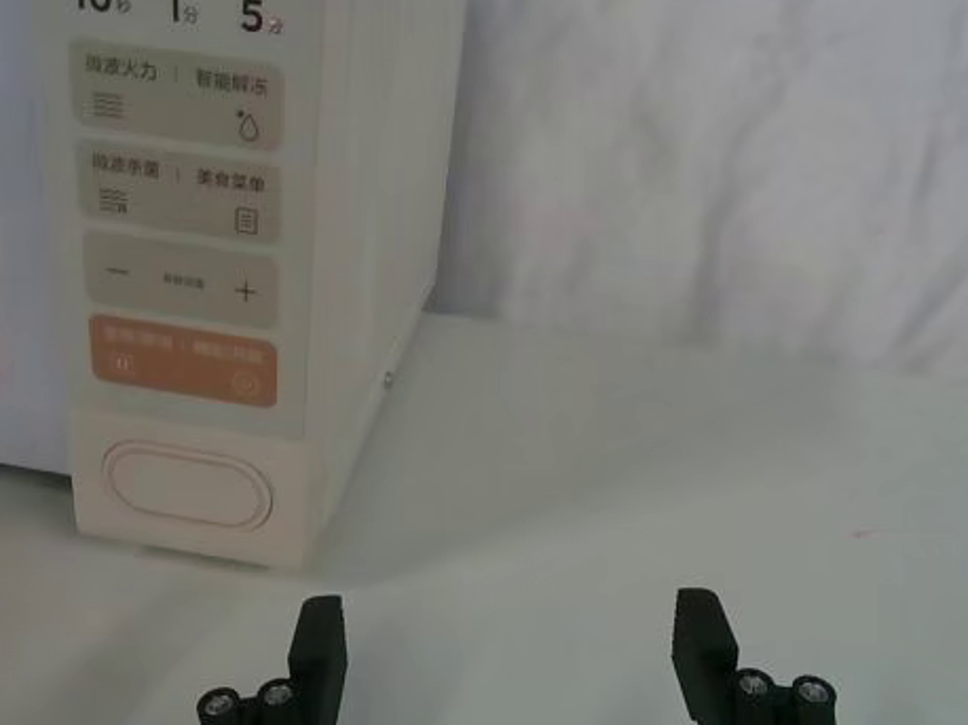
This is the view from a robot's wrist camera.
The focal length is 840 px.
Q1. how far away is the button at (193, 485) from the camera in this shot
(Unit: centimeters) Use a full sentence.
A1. In camera coordinates, the button at (193, 485) has a depth of 27.0 cm.

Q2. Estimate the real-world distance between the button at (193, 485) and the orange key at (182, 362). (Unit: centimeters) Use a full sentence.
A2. In the real scene, the button at (193, 485) and the orange key at (182, 362) are separated by 4.5 cm, point to point.

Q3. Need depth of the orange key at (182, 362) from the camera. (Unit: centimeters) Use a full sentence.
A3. Along the camera's viewing axis, the orange key at (182, 362) is 25.1 cm out.

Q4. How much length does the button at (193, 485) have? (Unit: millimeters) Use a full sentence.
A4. Tip to tip, the button at (193, 485) measures about 57 mm.

